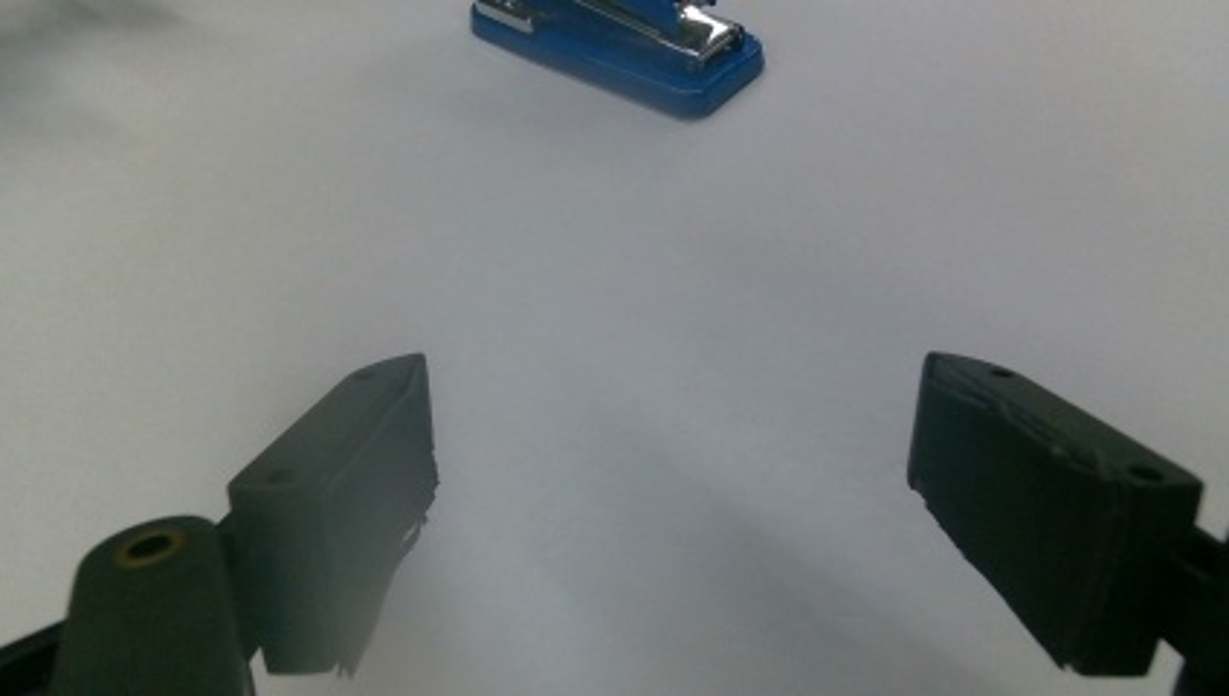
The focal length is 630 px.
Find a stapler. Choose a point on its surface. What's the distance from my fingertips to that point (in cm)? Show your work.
Where the fingertips would meet: pixel (663, 384), depth: about 11.2 cm
Stapler: pixel (668, 53), depth: about 23.2 cm
Ahead = object depth - fingertip depth = 23.2 - 11.2 = 12.0 cm
Right of the fingertips: about 1.1 cm
Down from the fingertips: about -11.5 cm
Distance = sqrt(ahead^2 + right^2 + down^2) = sqrt(12.0^2 + 1.1^2 + (-11.5)^2) = 16.7 cm
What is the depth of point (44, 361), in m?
0.199
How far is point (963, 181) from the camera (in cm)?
20.1
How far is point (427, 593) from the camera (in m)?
0.146
